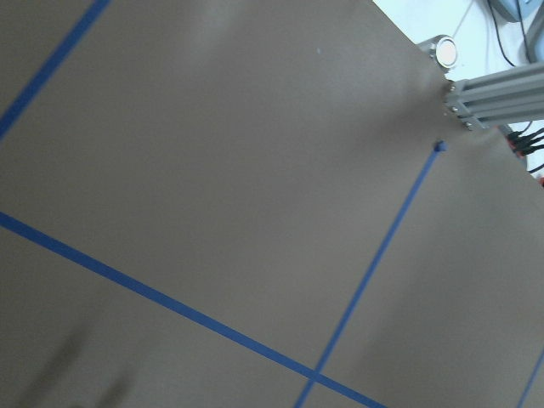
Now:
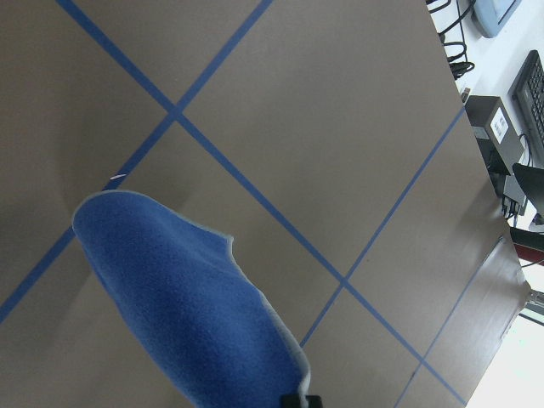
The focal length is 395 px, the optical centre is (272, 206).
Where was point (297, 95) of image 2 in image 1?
[419, 315]
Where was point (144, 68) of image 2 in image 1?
[288, 353]
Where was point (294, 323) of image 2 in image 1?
out of view
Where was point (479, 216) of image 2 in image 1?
out of view
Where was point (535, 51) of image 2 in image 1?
out of view
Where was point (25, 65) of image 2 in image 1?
[203, 392]
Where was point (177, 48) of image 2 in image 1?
[311, 326]
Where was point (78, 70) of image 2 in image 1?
[240, 379]
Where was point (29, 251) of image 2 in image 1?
out of view
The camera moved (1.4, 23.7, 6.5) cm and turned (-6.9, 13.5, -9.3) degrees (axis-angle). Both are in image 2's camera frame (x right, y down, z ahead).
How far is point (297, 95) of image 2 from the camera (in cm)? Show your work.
Match in image 1: (419, 315)
Lens distortion: small
Corrected for the turn = (419, 315) rotated by (6.9, -13.5, 9.3) degrees = (304, 274)
Disparity in y = 274 - 95 = 179 px
Pixels from centre = 274 - 206 = 68 px
Depth = (focal length · move down - pixels from centre · move ahead) / disparity = (395 · 23.7 - 68 · 6.5) / 179 = (9361.5 - 442) / 179 = 8919.5 / 179 = 49.8 cm
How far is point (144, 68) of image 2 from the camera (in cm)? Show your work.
Match in image 1: (288, 353)
Lens distortion: small
Corrected for the turn = (288, 353) rotated by (6.9, -13.5, 9.3) degrees = (175, 297)
Disparity in y = 297 - 68 = 229 px
Pixels from centre = 297 - 206 = 91 px
Depth = (focal length · move down - pixels from centre · move ahead) / disparity = (395 · 23.7 - 91 · 6.5) / 229 = (9361.5 - 591.5) / 229 = 8770 / 229 = 38.3 cm
